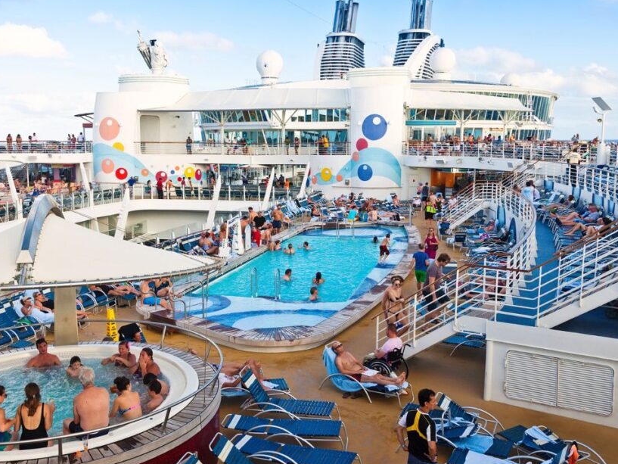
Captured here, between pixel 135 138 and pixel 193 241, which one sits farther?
pixel 135 138

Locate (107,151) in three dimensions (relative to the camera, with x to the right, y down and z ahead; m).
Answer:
(-9.47, -3.80, 29.24)

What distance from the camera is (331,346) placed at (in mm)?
7952

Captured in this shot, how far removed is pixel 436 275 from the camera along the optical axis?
9843mm

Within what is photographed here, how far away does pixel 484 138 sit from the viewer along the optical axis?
97.0ft

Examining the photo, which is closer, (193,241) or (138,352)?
(138,352)

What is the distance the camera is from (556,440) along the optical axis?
593cm

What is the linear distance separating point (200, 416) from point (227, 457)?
0.49m

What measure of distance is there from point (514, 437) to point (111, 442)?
12.4 feet

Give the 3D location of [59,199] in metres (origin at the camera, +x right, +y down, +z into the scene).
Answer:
(-7.70, -1.00, 19.22)

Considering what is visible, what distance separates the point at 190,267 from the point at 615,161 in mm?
14901

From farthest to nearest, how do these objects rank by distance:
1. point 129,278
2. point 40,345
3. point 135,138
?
point 135,138 → point 40,345 → point 129,278

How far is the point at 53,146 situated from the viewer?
28.0 m

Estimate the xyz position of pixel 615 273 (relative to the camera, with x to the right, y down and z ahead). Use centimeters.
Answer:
(363, 49, 757)

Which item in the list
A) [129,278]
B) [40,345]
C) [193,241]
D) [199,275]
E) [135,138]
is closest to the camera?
[129,278]

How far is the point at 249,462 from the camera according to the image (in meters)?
5.42

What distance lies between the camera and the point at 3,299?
1059 cm

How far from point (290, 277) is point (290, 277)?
22cm

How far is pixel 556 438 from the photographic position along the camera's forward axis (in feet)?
19.7

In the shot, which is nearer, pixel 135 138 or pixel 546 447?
pixel 546 447

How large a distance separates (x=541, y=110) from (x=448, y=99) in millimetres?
17914

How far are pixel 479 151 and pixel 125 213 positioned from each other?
45.7 ft

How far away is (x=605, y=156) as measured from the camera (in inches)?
686
